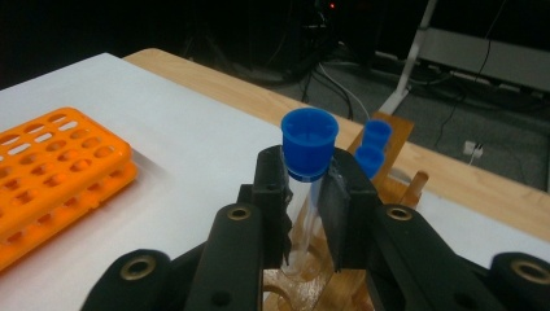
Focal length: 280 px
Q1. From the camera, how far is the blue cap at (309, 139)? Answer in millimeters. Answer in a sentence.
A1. The camera sees the blue cap at (309, 139) at a depth of 73 millimeters.

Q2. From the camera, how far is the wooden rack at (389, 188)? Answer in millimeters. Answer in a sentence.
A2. The camera sees the wooden rack at (389, 188) at a depth of 280 millimeters.

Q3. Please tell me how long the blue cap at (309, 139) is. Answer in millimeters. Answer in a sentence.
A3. The estimate for the length of the blue cap at (309, 139) is 20 millimeters.

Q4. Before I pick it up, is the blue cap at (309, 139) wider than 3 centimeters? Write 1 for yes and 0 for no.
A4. 0

